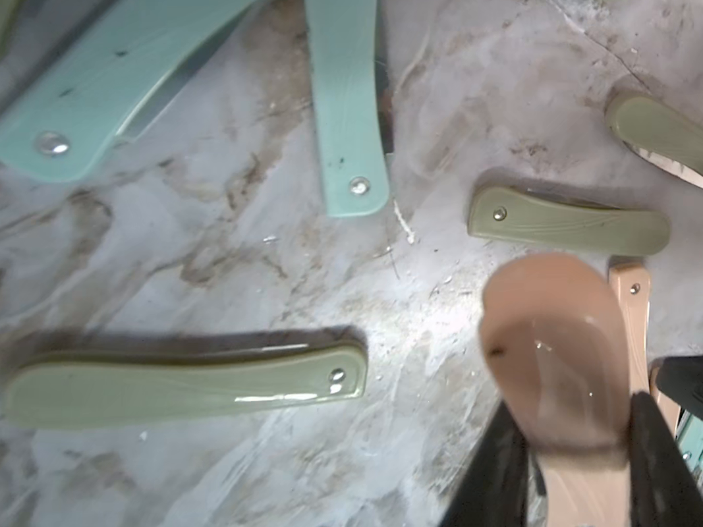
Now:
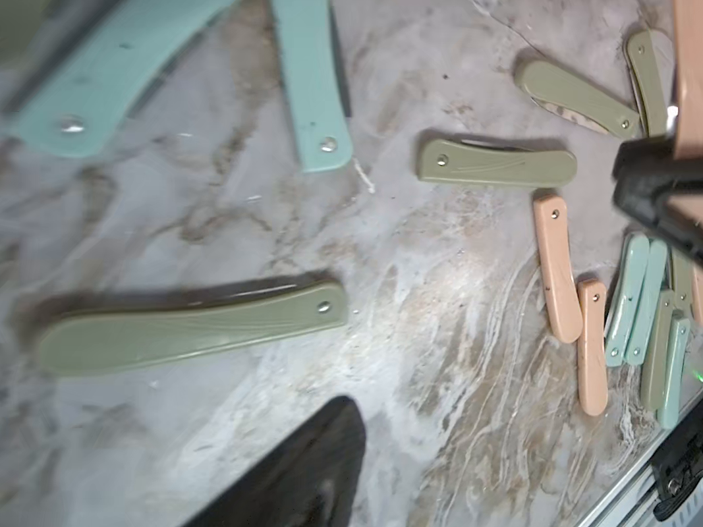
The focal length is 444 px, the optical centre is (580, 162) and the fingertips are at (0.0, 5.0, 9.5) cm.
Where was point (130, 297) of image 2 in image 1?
[121, 339]
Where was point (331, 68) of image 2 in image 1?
[371, 92]
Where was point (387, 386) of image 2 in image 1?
[406, 463]
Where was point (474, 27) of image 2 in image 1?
[561, 46]
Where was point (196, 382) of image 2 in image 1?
[189, 438]
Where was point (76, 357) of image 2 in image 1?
[50, 409]
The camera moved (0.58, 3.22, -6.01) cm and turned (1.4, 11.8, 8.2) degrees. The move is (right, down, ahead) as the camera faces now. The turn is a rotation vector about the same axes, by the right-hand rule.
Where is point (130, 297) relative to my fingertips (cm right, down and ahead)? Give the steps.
In image 1: (121, 339)
Lens distortion: small
With the camera's turn undone = (121, 339) rotated by (-1.4, -11.8, -8.2) degrees = (-87, 498)
Parallax in x = -87 - 130 = -217 px
Pixels from centre = -87 - 580 = -667 px
Depth = (focal length * move right - pixels from centre * move ahead) / parallax = (444 * 0.58 - (-667) * (-6.01)) / (-217) = (257.52 - 4008.67) / (-217) = -3751.15 / (-217) = 17.3 cm
Right of the camera ≈ -17.6 cm
Down from the camera ≈ 4.9 cm
Offset = (right, down, depth) - fingertips = (-17.6, 4.9, 17.3) - (0.0, 5.0, 9.5) = (-17.6, -0.1, 7.8) cm
Is that point where the fingertips would close? no
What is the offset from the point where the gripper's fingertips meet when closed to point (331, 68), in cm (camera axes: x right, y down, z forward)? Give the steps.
In image 1: (371, 92)
Lens distortion: small
With the camera's turn undone = (371, 92) rotated by (-1.4, -11.8, -8.2) degrees = (238, 136)
Parallax in x = 238 - 331 = -93 px
Pixels from centre = 238 - 580 = -342 px
Depth = (focal length * move right - pixels from centre * move ahead) / parallax = (444 * 0.58 - (-342) * (-6.01)) / (-93) = (257.52 - 2055.42) / (-93) = -1797.9 / (-93) = 19.3 cm
Right of the camera ≈ -10.8 cm
Down from the camera ≈ -3.9 cm
Offset = (right, down, depth) - fingertips = (-10.8, -3.9, 19.3) - (0.0, 5.0, 9.5) = (-10.8, -8.9, 9.8) cm
Is that point where the fingertips would close? no
